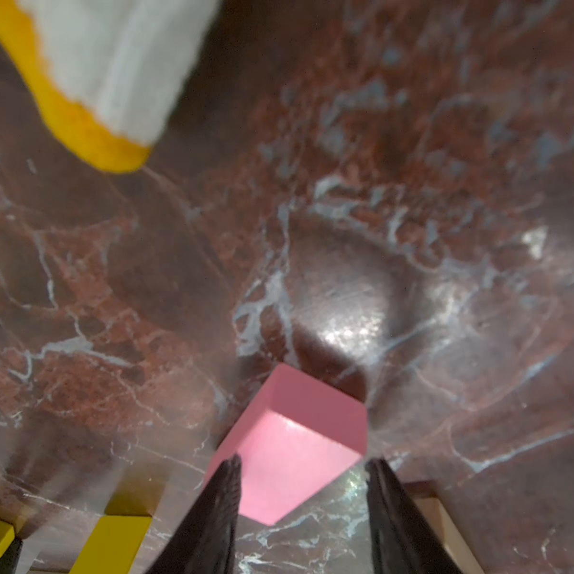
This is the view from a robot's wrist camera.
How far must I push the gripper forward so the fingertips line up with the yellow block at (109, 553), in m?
0.027 m
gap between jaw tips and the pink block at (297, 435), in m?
0.021 m
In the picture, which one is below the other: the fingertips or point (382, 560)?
point (382, 560)
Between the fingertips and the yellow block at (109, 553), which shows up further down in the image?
the yellow block at (109, 553)
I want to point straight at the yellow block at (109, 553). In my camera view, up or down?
down
